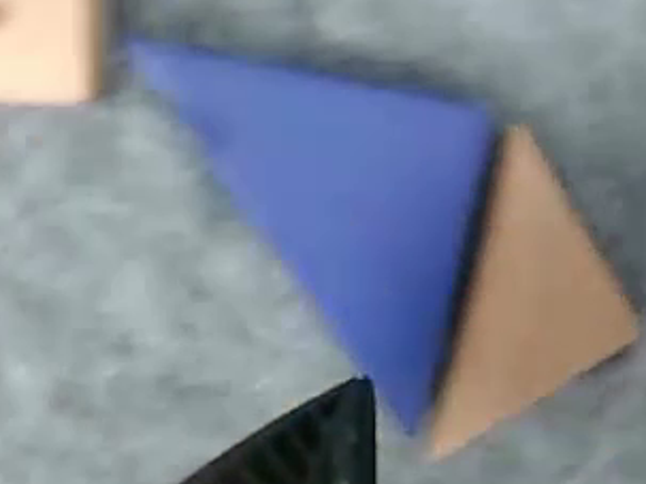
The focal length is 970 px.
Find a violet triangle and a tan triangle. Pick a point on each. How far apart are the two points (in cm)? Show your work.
Violet triangle: at (344, 184), depth ≈ 12.7 cm
Tan triangle: at (536, 295), depth ≈ 13.0 cm
Offset across the image ≈ 2.9 cm
Depth offset = 13.0 - 12.7 = 0.3 cm
Total distance = sqrt(offset across the image^2 + depth offset^2) = sqrt(2.9^2 + 0.3^2) = 2.9 cm
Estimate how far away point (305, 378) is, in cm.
14.3
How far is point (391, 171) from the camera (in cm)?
12.7
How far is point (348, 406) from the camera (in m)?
0.116
